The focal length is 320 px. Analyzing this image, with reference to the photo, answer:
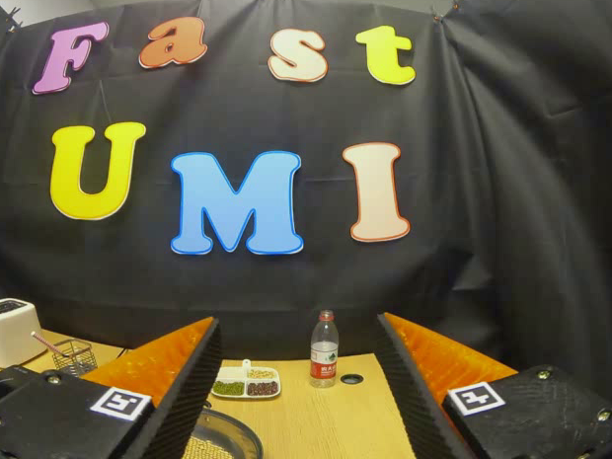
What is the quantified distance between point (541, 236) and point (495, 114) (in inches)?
15.33

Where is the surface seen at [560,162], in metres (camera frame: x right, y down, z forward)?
(0.591, -0.148, 0.545)

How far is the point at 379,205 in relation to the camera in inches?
32.83

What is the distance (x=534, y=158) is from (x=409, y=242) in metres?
0.421

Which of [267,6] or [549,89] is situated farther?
[267,6]

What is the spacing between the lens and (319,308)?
823 millimetres

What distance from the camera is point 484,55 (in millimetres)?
692

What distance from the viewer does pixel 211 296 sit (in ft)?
2.623

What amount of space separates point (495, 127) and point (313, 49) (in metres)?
0.607

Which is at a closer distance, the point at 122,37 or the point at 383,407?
the point at 383,407

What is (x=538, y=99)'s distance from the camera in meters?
0.560

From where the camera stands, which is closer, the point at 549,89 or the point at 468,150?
the point at 549,89

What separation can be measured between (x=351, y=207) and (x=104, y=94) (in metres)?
0.855

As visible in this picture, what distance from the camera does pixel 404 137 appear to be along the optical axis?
33.28 inches

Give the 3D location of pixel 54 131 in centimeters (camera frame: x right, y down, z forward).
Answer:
(-79.8, -32.1, 72.7)

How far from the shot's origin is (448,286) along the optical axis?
83.8 cm

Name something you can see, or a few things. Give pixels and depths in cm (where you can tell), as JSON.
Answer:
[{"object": "pot", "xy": [211, 454]}, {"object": "toaster", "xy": [1, 330]}, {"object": "bottle", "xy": [325, 350], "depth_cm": 65.7}, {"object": "basket", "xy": [76, 358], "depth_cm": 57.5}]

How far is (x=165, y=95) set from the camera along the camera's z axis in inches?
30.84
